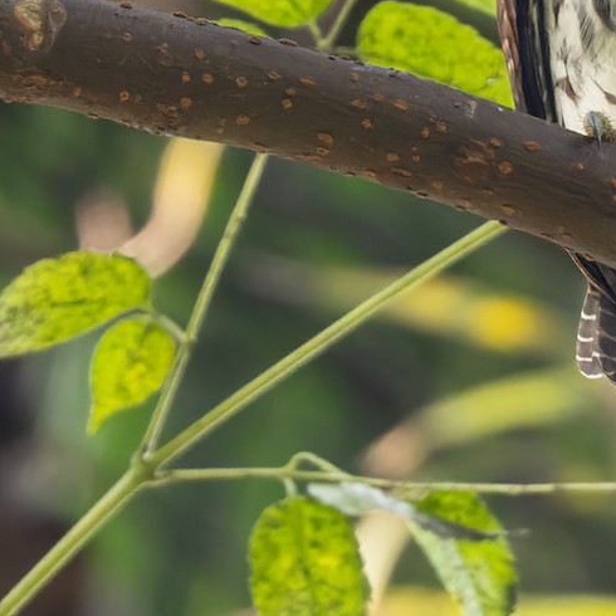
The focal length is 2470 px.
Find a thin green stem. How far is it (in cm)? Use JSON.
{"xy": [322, 340], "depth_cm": 53.6}
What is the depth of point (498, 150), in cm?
51.1
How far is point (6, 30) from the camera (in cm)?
48.5
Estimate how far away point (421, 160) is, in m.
0.507
